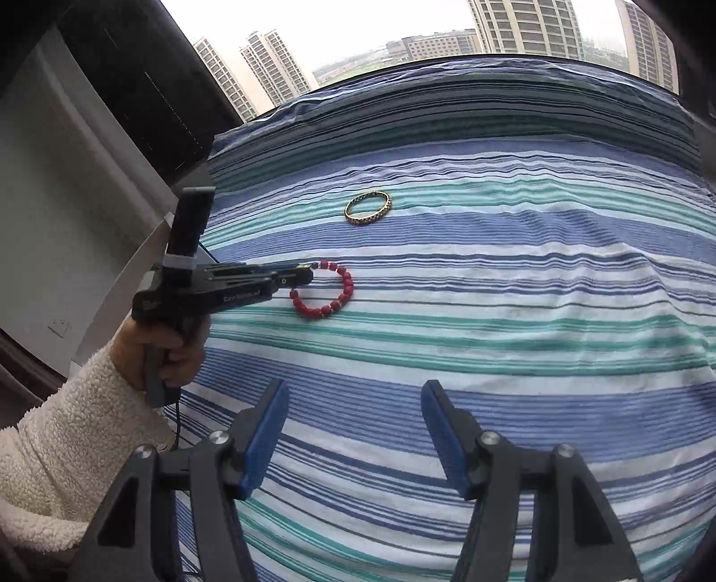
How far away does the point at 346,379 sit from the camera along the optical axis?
23.3 cm

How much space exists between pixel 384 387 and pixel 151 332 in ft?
0.648

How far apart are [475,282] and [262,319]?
0.779ft

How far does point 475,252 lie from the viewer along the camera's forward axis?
0.253 metres

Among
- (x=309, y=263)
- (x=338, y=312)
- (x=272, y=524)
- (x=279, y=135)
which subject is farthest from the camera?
(x=279, y=135)

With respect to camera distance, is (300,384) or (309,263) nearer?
(300,384)

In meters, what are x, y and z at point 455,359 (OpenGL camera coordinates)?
(0.079, -0.041, -0.206)

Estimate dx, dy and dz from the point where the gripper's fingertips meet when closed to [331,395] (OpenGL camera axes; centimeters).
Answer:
(-2.2, -4.0, -10.0)

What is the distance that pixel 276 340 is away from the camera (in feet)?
0.946

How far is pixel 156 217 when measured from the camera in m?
0.729

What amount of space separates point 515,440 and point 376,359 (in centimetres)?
13.3

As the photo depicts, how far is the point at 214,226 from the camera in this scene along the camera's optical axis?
566 millimetres

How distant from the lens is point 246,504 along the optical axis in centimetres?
19.2

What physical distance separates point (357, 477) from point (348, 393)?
7.2cm

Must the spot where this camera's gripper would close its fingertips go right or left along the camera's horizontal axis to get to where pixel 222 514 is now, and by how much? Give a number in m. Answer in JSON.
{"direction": "left", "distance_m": 0.032}

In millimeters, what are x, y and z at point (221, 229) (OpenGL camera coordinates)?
(-294, 171, -533)

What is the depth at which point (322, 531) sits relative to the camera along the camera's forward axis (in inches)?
6.35

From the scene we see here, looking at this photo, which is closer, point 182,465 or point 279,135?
point 182,465

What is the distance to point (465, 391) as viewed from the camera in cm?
18.8

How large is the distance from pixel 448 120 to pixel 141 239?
1079mm

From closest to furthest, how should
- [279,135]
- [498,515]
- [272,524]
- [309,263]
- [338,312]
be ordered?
[498,515]
[272,524]
[338,312]
[309,263]
[279,135]

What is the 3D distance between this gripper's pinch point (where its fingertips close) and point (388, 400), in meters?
0.091

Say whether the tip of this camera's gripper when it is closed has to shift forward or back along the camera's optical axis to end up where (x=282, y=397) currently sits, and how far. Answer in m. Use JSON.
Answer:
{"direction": "back", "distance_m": 0.023}

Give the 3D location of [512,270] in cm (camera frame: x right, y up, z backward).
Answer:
(14.6, 3.5, -22.6)

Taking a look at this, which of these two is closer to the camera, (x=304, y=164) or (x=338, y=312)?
(x=338, y=312)

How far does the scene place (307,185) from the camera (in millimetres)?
474

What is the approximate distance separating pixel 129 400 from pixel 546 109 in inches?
28.01
